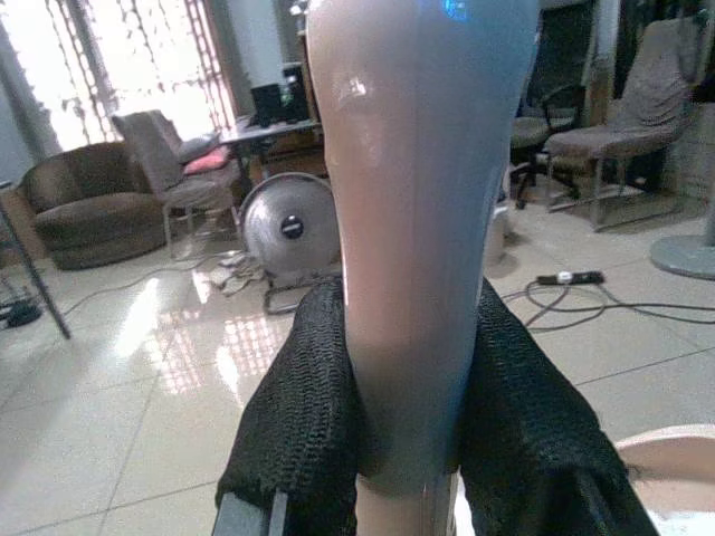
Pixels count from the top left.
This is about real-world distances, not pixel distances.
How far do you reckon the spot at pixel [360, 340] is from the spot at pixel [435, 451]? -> Approximately 24 millimetres.
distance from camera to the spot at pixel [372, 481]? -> Approximately 76 millimetres.
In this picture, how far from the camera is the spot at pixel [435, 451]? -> Approximately 73 millimetres.
